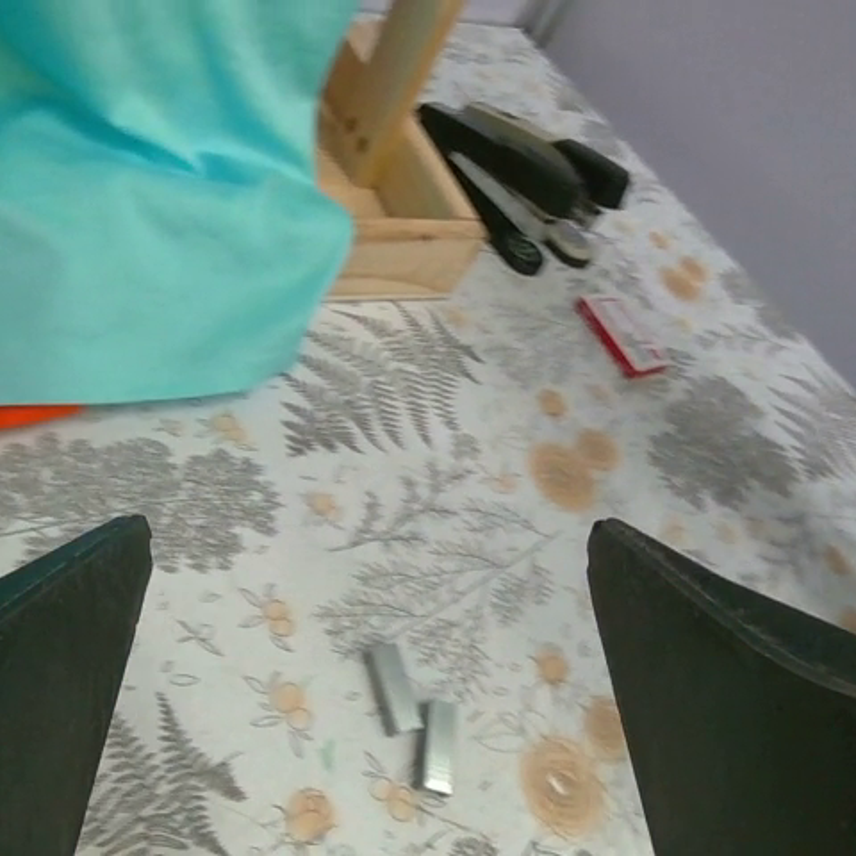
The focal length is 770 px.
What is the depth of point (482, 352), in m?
0.478
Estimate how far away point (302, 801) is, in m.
0.284
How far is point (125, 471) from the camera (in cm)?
33.2
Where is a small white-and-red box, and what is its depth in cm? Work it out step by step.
Position in the image: (632, 348)
Edges: (593, 297), (652, 373)
Apparent size = √((652 - 593)² + (373 - 297)²) = 96 px
Real size ≈ 6.9 cm
Depth = focal length · real size / apparent size = 770 · 6.9 / 96 = 55.3 cm
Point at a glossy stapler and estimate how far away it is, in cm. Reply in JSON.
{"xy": [537, 182], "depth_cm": 51.7}
